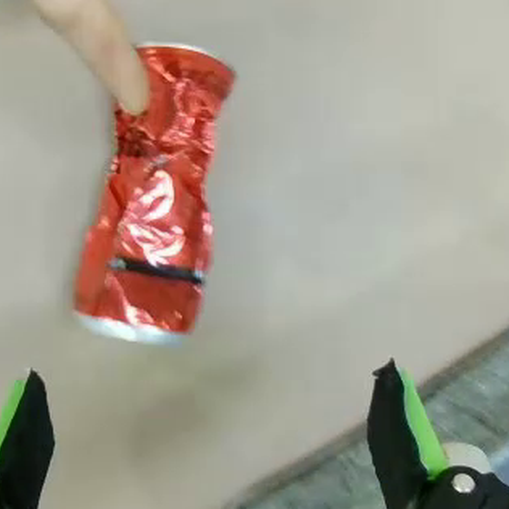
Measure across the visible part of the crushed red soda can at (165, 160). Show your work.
True span ≈ 12.1 cm
Opposite edges: (128, 339), (189, 48)
Span in pixels = √((189 − 128)² + (339 − 48)²) = 297 px
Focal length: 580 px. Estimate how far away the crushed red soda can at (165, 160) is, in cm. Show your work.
Distance = focal length × true span ÷ span in pixels = 580 × 12.1 ÷ 297 = 23.6 cm
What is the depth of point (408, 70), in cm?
29.6
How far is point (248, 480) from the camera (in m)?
0.280
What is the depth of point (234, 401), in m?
0.281
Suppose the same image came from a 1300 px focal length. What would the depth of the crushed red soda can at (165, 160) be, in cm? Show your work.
Distance = focal length × true span ÷ span in pixels = 1300 × 12.1 ÷ 297 = 53.0 cm
